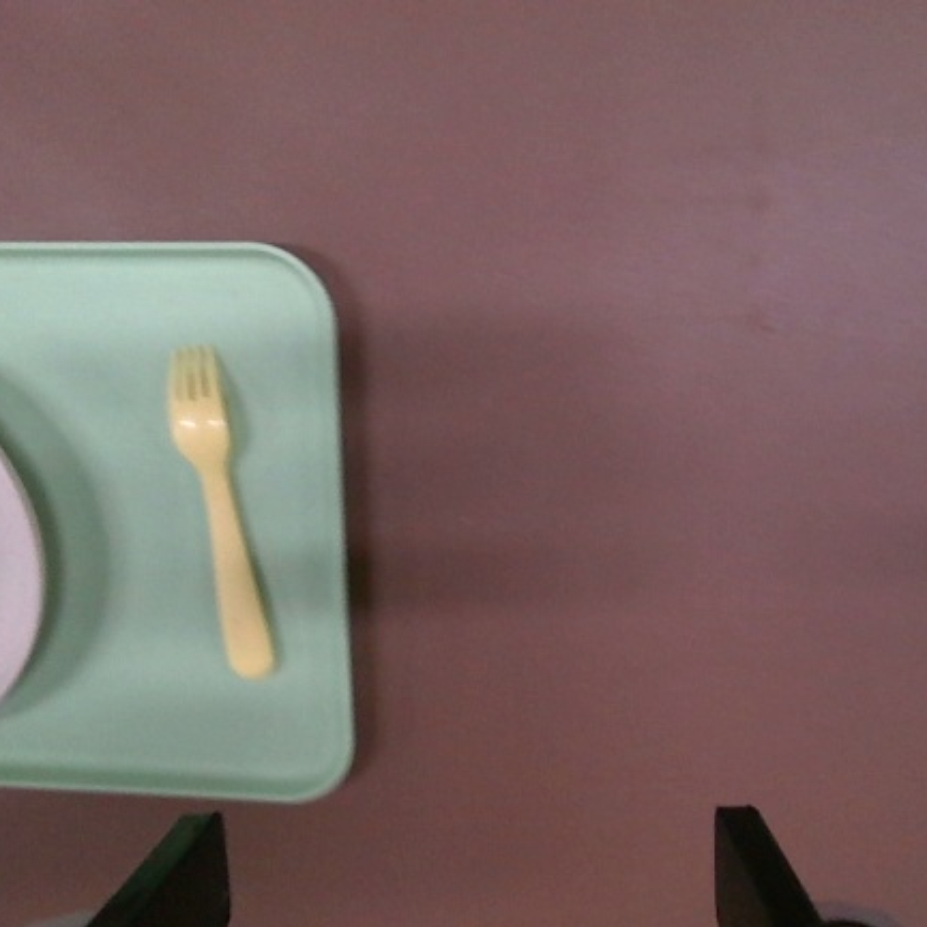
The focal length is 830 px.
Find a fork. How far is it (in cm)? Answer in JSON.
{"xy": [200, 428], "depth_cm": 37.2}
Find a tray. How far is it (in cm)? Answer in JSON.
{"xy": [52, 337], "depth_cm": 37.1}
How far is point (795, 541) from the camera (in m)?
0.373
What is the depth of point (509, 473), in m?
0.374
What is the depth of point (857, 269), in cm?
34.2
